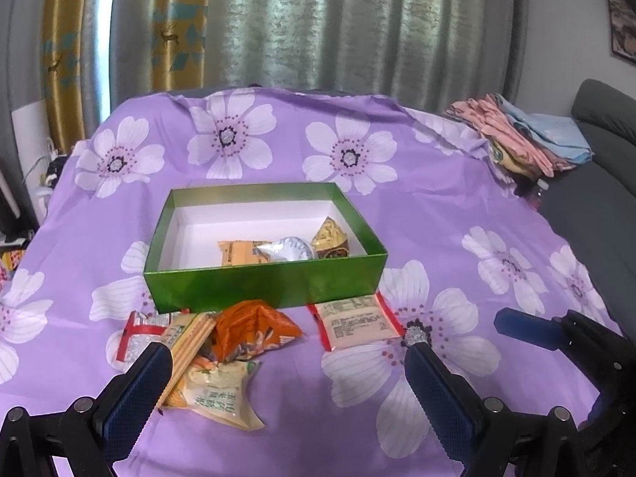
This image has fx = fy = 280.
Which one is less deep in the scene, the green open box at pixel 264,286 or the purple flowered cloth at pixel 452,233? the green open box
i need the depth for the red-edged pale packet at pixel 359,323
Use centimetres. 29.7 cm
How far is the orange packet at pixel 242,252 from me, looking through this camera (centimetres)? 35.7 cm
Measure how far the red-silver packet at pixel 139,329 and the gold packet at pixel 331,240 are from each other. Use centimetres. 25.5 cm
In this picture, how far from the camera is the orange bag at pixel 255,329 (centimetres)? 25.8 cm
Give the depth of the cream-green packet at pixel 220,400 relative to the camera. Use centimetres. 20.8 cm
